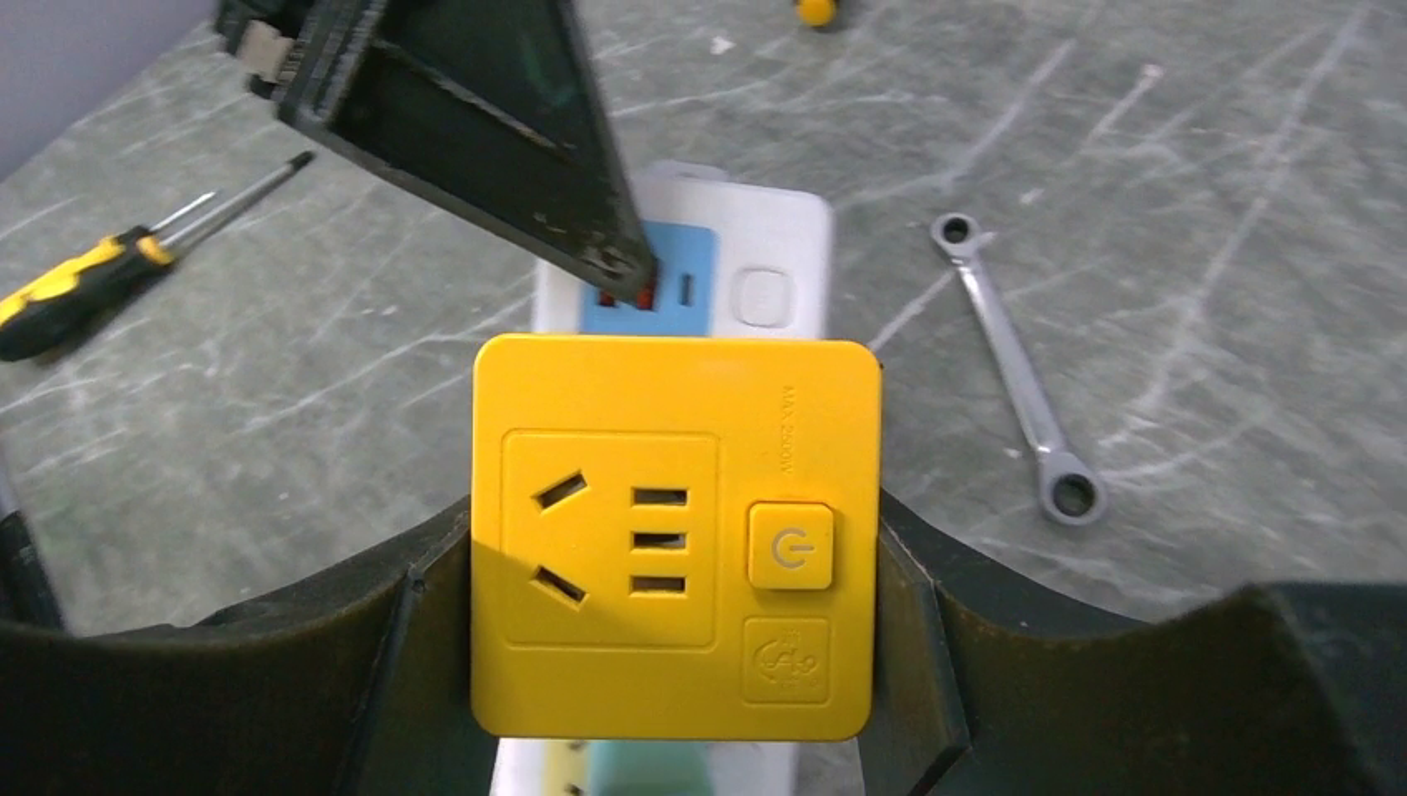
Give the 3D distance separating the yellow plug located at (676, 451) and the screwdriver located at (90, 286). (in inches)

17.8

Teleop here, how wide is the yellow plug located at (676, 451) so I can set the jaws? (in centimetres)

5.7

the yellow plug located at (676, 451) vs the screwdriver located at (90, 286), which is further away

screwdriver

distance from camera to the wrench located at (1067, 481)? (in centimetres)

26.3

